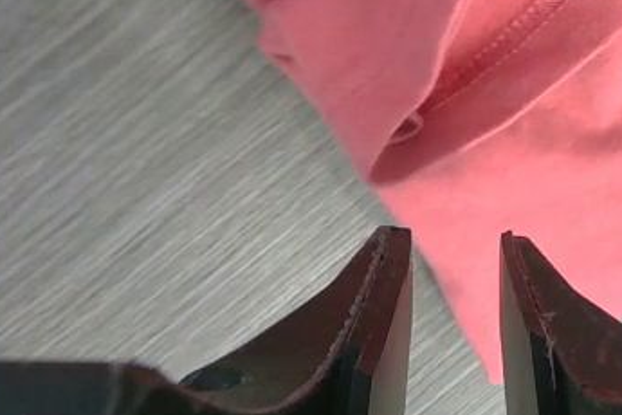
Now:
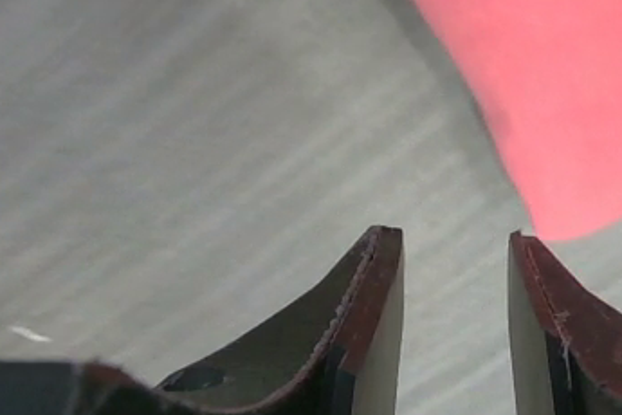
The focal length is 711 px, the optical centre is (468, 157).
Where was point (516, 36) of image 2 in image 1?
[472, 214]
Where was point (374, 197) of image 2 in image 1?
hidden
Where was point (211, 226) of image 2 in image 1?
hidden
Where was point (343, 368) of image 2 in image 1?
on the gripper
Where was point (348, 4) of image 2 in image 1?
[302, 179]
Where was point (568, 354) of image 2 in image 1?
on the gripper
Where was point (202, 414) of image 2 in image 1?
on the gripper
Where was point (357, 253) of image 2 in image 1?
on the gripper
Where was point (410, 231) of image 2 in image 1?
hidden
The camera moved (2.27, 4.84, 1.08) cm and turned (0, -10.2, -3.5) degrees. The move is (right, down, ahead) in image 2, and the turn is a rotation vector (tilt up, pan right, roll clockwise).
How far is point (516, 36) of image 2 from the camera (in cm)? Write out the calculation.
Match in image 1: (472, 214)
Lens distortion: small
Corrected for the turn = (472, 214) rotated by (0, 10.2, 3.5) degrees = (596, 219)
Shift in y = 219 - 36 = 183 px
Pixels from centre = 219 - 157 = 62 px
Depth = (focal length * move down - pixels from centre * move ahead) / shift = (711 * 4.84 - 62 * 1.08) / 183 = (3441.24 - 66.96) / 183 = 3374.28 / 183 = 18.4 cm
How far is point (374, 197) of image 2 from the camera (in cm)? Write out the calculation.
Match in image 1: hidden, so can't triangulate
Depth ≈ 22.9 cm
